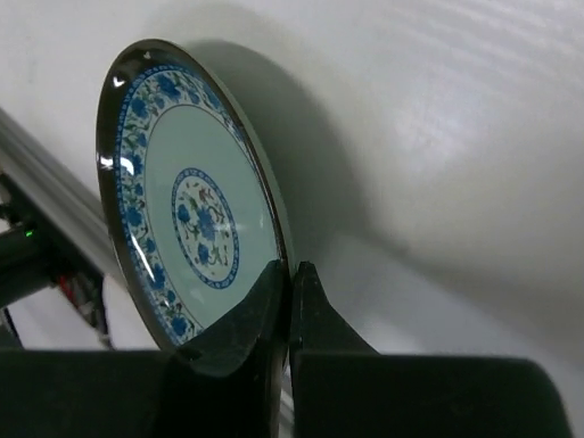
The spot at (504, 191) sits 11.1 cm from the camera.
The spot at (383, 153) has a depth from the camera of 13.3 cm.
The distance between the camera and the spot at (85, 6) comes out to 22.1 cm.
